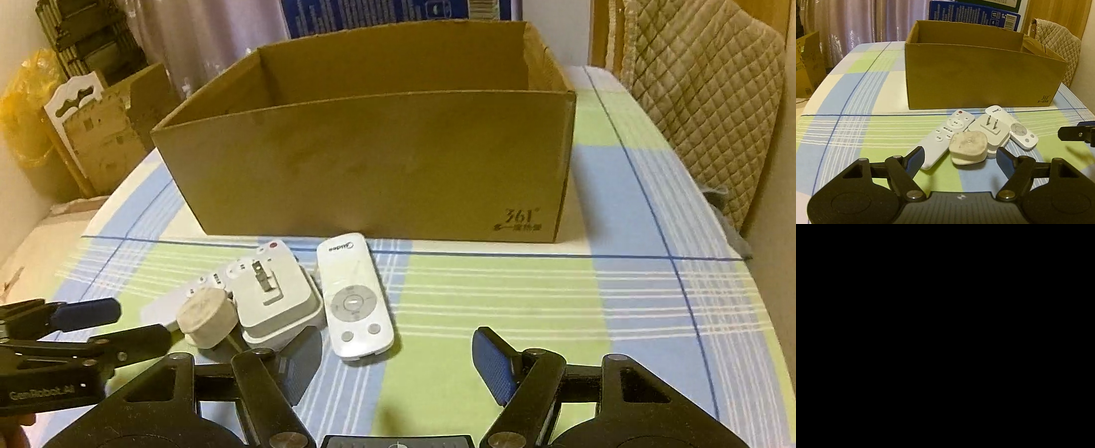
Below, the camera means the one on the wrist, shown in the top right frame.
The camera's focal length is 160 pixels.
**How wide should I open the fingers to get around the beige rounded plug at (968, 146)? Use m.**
0.050 m

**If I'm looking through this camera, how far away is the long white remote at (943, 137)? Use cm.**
23.1 cm

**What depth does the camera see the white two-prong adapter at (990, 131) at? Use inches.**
9.3 in

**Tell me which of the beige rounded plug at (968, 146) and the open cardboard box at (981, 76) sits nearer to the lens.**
the beige rounded plug

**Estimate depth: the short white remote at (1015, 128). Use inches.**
10.6 in

